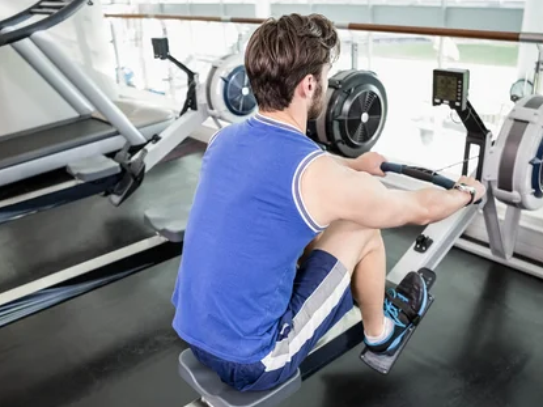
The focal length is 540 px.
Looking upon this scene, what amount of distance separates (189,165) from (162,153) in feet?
2.08

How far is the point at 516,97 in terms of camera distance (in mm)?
2418

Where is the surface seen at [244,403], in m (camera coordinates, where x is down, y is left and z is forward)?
(0.50, 0.07, 1.33)

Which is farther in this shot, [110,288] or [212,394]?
[110,288]

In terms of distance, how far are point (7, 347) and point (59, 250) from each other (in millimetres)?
940

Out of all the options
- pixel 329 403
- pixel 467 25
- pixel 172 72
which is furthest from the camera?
pixel 467 25

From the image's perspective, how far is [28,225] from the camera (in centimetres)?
354

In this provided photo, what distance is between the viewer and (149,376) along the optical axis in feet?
6.84

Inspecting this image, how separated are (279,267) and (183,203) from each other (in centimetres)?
169

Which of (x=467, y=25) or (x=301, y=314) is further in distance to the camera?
(x=467, y=25)

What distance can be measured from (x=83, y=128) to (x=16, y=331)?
92.1 inches

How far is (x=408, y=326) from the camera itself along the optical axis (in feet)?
5.98

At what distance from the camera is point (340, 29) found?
3.27 m

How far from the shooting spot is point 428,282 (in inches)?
76.8

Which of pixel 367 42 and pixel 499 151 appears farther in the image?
pixel 367 42

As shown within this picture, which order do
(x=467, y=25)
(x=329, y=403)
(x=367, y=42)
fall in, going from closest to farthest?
(x=329, y=403) < (x=367, y=42) < (x=467, y=25)

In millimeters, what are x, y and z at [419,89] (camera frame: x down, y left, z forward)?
(-1272, -1654, 6123)

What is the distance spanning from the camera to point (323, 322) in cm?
148

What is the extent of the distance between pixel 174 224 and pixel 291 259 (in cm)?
135

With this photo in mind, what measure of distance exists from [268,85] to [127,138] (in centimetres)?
301

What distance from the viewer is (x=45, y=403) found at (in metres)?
1.99

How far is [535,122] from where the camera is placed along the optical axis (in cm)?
209

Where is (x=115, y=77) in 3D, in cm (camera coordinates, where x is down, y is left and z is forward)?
(-128, 159, 547)
